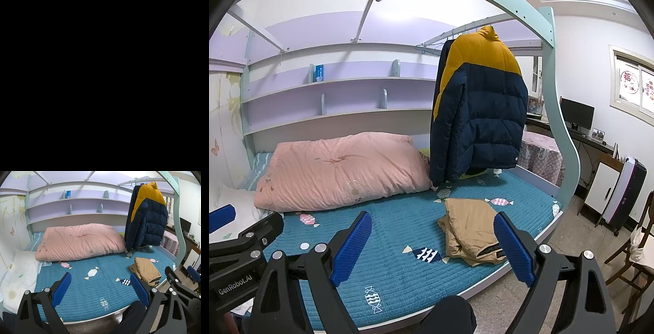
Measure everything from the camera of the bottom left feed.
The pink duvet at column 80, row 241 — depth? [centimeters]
78.3 centimeters
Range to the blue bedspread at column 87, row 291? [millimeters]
532 millimeters
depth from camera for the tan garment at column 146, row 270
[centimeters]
60.1 centimeters
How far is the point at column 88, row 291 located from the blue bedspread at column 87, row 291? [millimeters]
5 millimeters
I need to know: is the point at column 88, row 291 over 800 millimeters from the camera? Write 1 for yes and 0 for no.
0
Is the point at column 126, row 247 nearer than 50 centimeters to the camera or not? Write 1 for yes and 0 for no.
0
